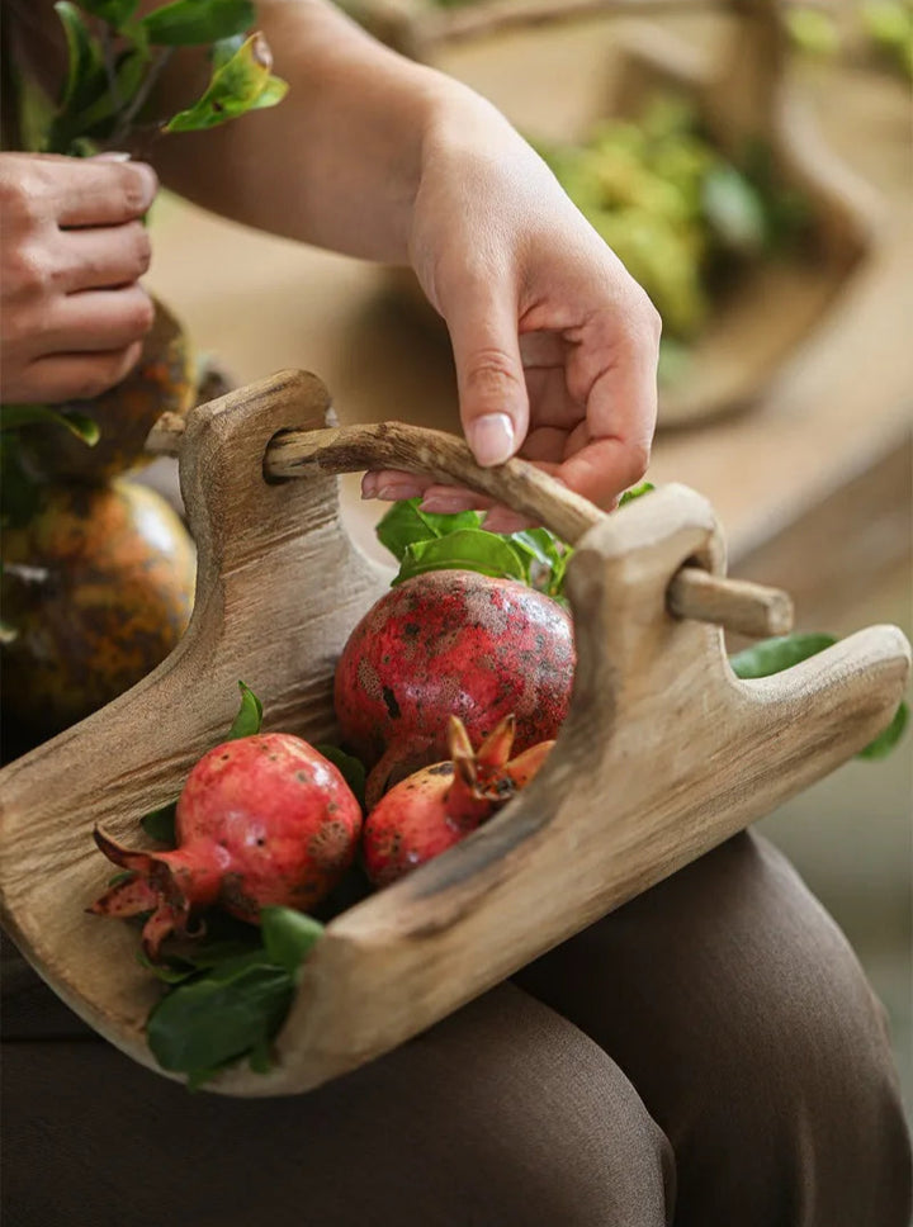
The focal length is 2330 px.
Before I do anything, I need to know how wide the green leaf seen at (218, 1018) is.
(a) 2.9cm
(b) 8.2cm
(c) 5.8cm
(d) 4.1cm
a

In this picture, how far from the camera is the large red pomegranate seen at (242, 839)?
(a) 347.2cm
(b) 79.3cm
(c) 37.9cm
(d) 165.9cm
b

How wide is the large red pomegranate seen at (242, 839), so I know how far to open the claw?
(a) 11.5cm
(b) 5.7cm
b

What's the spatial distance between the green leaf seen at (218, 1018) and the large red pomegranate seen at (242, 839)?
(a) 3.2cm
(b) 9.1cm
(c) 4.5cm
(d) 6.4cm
d

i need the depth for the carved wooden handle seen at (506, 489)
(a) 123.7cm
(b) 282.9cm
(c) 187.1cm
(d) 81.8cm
d

